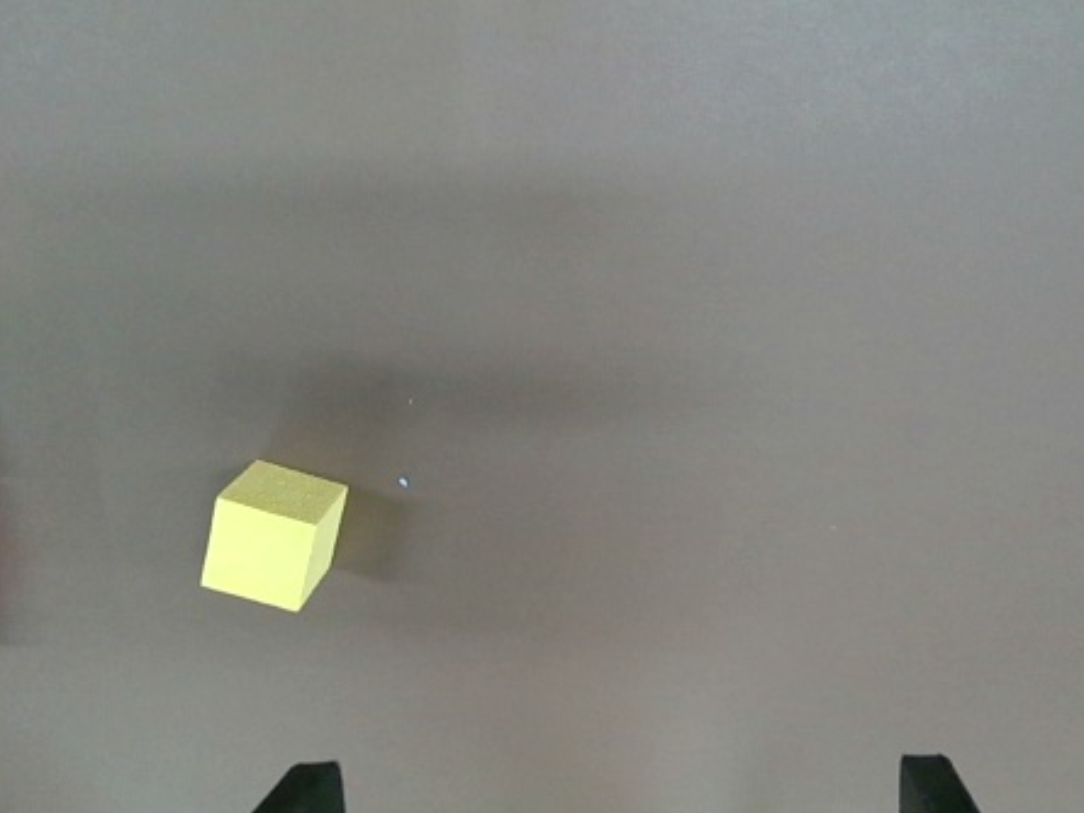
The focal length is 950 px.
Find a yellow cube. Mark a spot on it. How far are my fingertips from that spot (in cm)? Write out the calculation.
Where the fingertips would meet: pixel (623, 775), depth: about 16.4 cm
Yellow cube: pixel (276, 514), depth: about 54.9 cm
Ahead = object depth - fingertip depth = 54.9 - 16.4 = 38.5 cm
Right of the fingertips: about -22.8 cm
Down from the fingertips: about -1.1 cm
Total distance = sqrt(ahead^2 + right^2 + down^2) = sqrt(38.5^2 + (-22.8)^2 + (-1.1)^2) = 44.8 cm
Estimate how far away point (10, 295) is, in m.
0.56
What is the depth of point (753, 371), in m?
0.58
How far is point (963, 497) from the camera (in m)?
0.61
